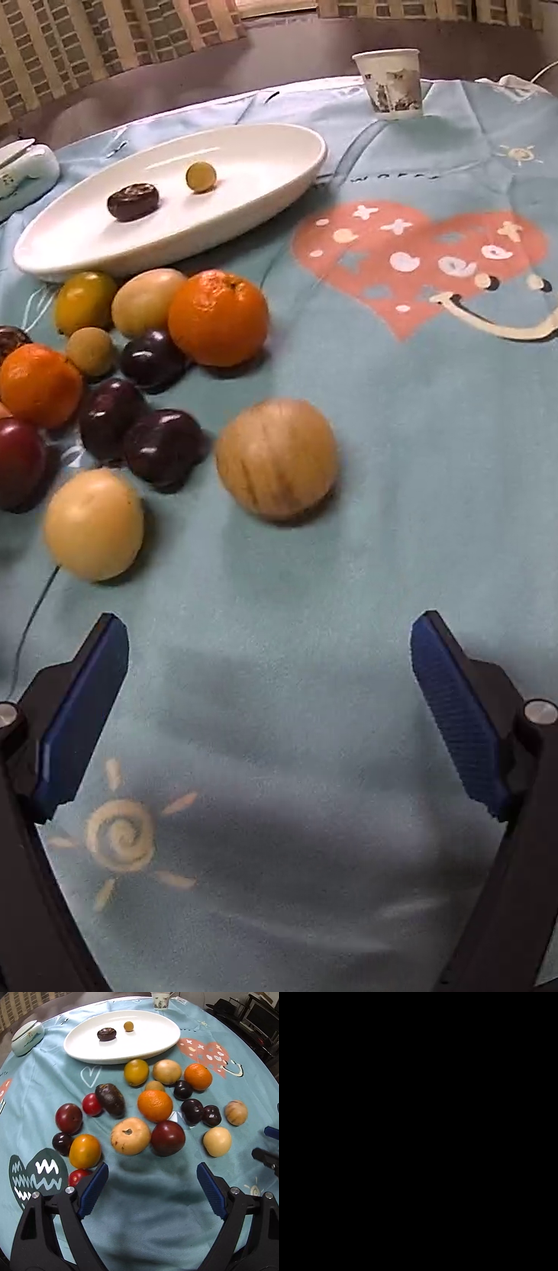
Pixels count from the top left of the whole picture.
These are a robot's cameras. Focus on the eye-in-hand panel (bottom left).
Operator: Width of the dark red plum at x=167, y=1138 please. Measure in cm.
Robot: about 4.0 cm
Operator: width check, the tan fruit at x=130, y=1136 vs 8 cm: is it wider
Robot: no
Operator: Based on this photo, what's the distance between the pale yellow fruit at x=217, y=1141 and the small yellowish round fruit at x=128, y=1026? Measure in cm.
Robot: about 29.9 cm
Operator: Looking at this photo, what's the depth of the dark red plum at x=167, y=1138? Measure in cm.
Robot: about 13.7 cm
